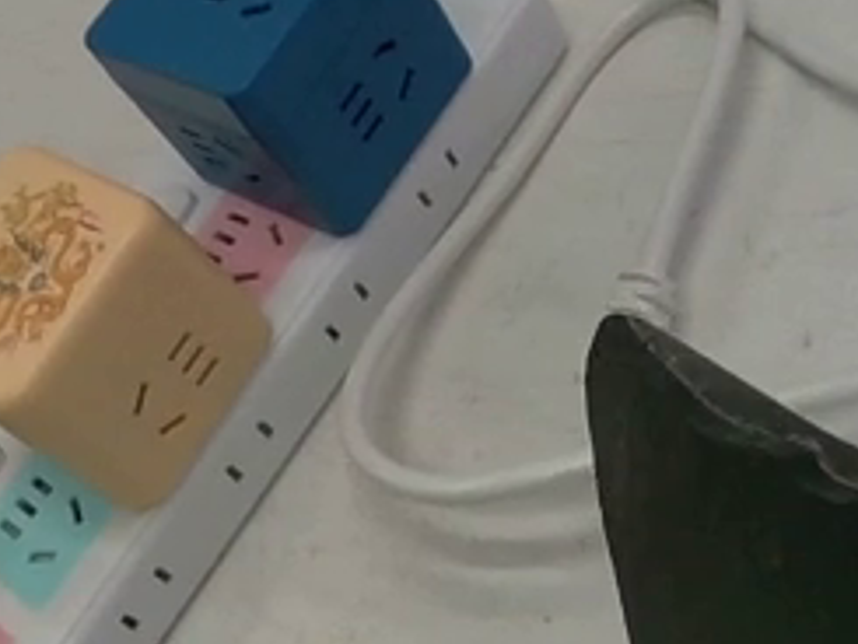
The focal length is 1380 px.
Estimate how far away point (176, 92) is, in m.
0.315
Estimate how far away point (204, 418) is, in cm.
31.7
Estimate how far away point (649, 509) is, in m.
0.128
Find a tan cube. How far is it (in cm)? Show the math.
Position in the image: (68, 313)
Edge pixels: (7, 429), (163, 214)
Span in the image = √((163 - 7)² + (429 - 214)²) = 266 px
True span ≈ 5.5 cm
Depth = focal length · true span / span in the image = 1380 · 5.5 / 266 = 28.5 cm
